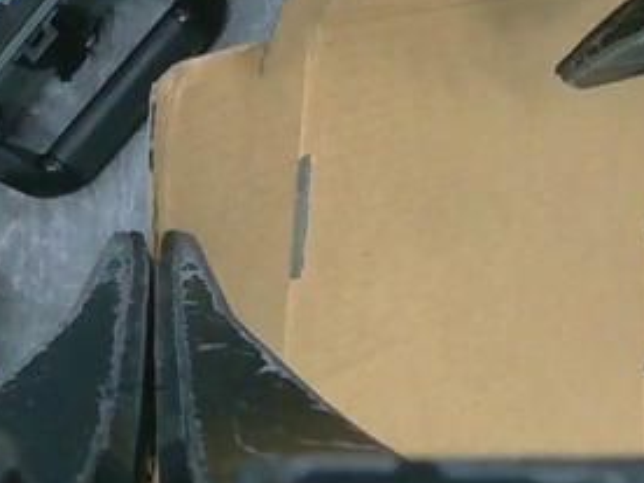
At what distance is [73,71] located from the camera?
1.427 feet

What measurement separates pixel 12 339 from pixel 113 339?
428 mm

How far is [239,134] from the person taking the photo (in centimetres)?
20.8

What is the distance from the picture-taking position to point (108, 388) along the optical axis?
0.086m

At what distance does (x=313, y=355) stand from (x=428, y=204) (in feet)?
0.159

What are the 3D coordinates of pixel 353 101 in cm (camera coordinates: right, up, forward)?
(0.6, 3.2, 23.0)

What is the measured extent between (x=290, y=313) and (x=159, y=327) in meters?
0.133

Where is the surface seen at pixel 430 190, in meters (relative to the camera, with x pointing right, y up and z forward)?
(0.026, 0.013, 0.260)

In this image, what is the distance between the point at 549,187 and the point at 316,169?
0.094 m

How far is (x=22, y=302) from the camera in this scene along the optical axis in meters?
0.499

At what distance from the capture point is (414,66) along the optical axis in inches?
9.42

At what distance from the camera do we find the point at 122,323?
101mm

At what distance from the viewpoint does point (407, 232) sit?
0.850 ft

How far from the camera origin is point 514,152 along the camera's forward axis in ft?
0.919

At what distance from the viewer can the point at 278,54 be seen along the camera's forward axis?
8.25 inches

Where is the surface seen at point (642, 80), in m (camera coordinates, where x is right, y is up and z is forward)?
(0.095, 0.049, 0.317)

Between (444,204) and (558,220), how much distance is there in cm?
5.3
